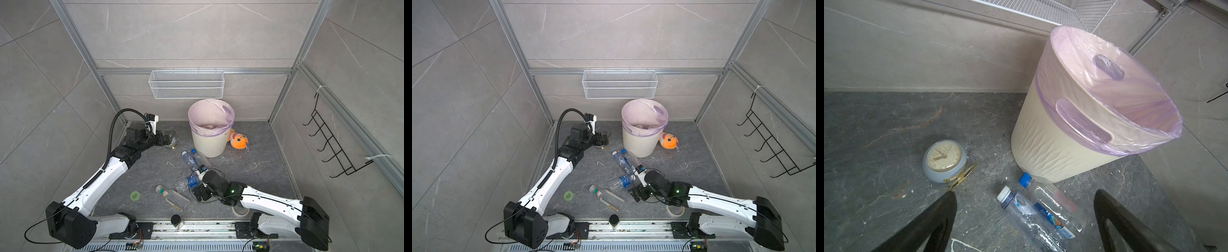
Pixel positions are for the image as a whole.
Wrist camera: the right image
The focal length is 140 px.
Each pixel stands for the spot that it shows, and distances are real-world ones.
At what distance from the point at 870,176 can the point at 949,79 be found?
29.5 centimetres

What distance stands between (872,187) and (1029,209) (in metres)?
0.315

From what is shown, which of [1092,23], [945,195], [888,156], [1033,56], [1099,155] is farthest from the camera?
[1033,56]

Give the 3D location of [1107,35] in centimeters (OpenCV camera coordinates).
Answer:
(32.2, -30.7, 55.6)

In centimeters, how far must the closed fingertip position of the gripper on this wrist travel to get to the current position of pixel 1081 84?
14.1

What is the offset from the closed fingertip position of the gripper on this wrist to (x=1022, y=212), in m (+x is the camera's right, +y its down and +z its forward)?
(-0.006, 0.134, 0.205)

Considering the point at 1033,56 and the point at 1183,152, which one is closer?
the point at 1033,56

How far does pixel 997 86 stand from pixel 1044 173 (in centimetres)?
35.2

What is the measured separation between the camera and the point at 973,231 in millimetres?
295

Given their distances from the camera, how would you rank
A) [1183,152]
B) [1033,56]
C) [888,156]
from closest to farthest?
[888,156] < [1033,56] < [1183,152]

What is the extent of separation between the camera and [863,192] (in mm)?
269

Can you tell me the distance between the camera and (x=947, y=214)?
8.9cm

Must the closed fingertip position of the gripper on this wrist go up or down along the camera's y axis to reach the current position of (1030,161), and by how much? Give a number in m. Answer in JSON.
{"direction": "down", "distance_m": 0.047}

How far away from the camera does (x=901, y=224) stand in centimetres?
26.4

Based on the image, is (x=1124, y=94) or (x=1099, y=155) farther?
(x=1124, y=94)

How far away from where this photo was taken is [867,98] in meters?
0.362

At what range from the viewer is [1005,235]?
0.310 meters

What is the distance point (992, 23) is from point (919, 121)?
31.5cm

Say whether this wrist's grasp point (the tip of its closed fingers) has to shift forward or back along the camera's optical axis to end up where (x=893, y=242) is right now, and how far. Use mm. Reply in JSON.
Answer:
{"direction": "back", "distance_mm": 34}

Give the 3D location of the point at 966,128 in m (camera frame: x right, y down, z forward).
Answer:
(-0.174, 0.024, 0.415)

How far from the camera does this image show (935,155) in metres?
0.304

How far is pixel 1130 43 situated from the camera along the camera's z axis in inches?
25.21

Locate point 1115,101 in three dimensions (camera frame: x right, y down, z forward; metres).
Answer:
(0.229, -0.044, 0.366)

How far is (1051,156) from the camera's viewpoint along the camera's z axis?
285 mm

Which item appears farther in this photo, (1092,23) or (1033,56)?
(1033,56)

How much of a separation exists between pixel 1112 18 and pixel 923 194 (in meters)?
0.741

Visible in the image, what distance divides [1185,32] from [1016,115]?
69.0 centimetres
